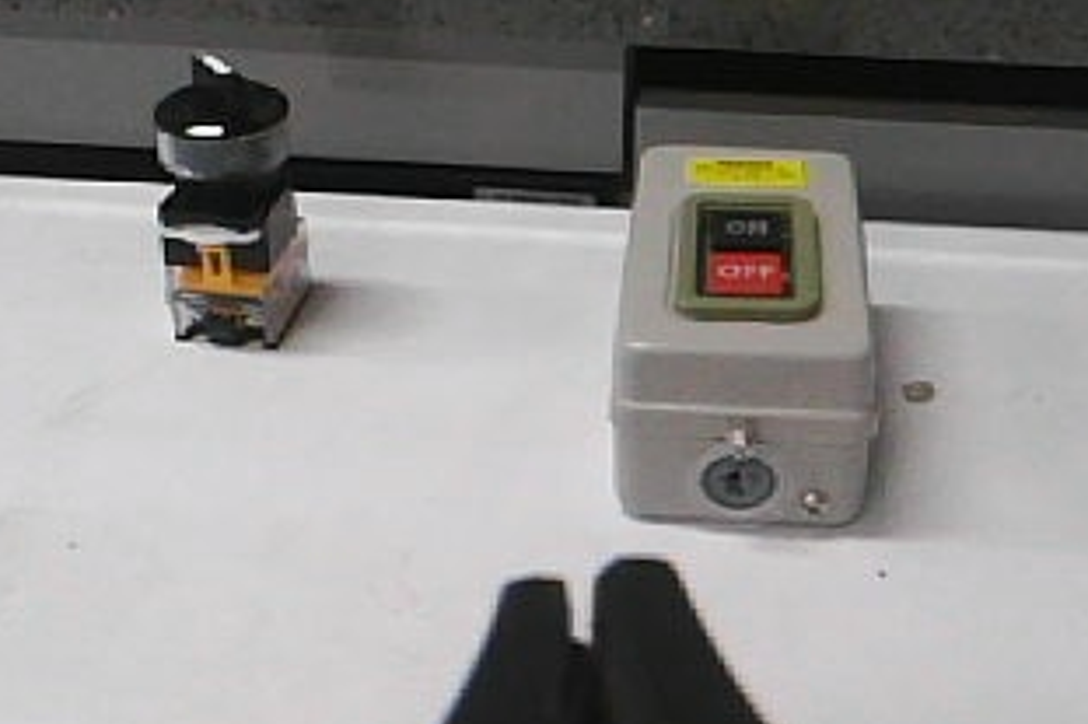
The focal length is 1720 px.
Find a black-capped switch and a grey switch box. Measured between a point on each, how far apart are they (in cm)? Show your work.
Black-capped switch: pixel (229, 215), depth ≈ 44.0 cm
Grey switch box: pixel (750, 330), depth ≈ 37.8 cm
Difference in the image plane ≈ 13.0 cm
Depth difference = 44.0 - 37.8 = 6.2 cm
Distance = sqrt(difference in the image plane^2 + depth difference^2) = sqrt(13.0^2 + 6.2^2) = 14.4 cm
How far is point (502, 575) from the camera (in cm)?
38.3
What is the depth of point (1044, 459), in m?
0.420
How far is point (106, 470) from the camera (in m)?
0.415
